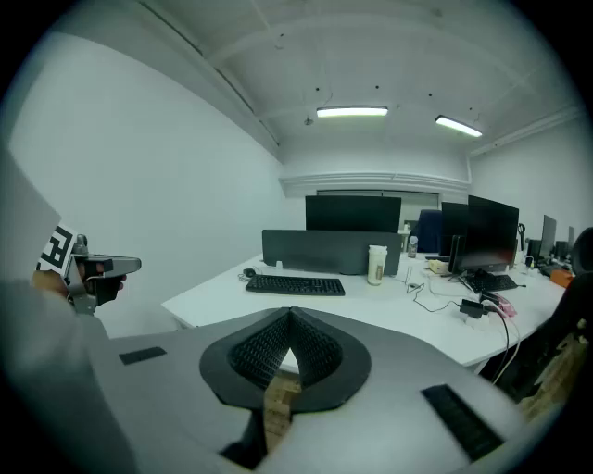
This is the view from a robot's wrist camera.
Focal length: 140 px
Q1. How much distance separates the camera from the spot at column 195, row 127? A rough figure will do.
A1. 1.0 m

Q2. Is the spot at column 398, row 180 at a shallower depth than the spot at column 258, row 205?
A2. no

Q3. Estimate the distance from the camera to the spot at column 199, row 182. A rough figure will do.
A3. 1.2 m

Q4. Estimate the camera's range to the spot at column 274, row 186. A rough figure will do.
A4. 3.0 m

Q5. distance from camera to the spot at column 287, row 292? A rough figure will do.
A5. 0.6 m

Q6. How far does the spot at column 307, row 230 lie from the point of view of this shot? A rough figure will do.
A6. 0.8 m

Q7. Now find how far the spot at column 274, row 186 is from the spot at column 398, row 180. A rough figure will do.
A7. 2.9 m

